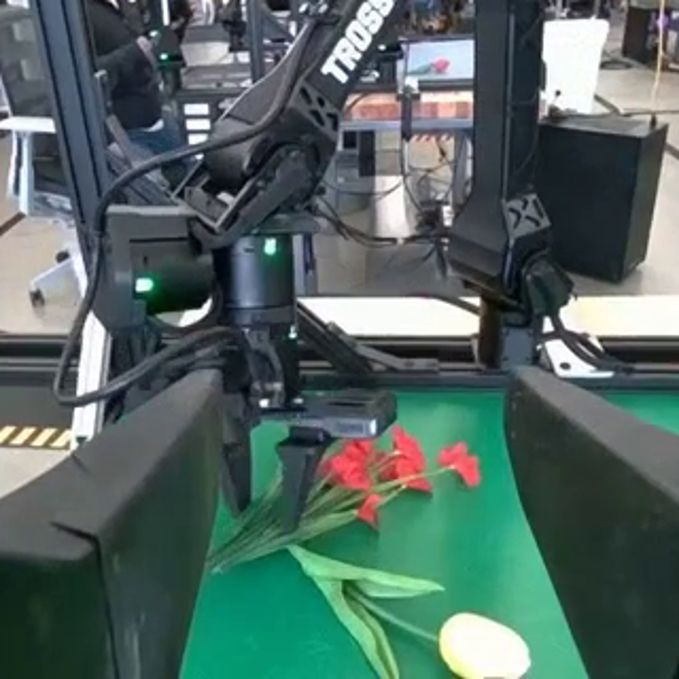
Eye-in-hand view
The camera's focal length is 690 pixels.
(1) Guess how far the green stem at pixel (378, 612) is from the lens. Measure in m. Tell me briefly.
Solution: I'd say 0.426 m.
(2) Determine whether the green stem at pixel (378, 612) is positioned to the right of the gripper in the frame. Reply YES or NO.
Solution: YES.
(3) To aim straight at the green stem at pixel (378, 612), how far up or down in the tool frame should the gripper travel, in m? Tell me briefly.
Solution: 0.282 m down in the wrist view.
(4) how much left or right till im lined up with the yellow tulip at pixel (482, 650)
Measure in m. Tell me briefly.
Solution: Looks like 0.095 m right.
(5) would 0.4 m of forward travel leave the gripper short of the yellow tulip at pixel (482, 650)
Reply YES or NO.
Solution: NO.
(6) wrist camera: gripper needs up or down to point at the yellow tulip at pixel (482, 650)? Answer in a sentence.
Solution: Go down to aim at the yellow tulip at pixel (482, 650).
